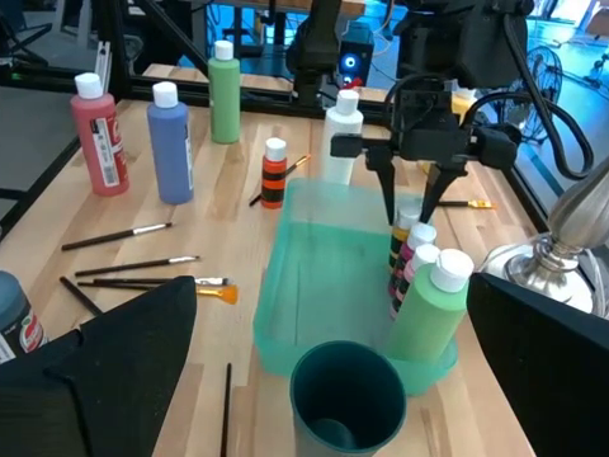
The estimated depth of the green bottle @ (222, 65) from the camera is 63 centimetres.
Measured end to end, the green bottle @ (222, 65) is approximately 16 centimetres.
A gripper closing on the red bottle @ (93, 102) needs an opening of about 5 centimetres.
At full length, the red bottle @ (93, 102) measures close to 16 centimetres.
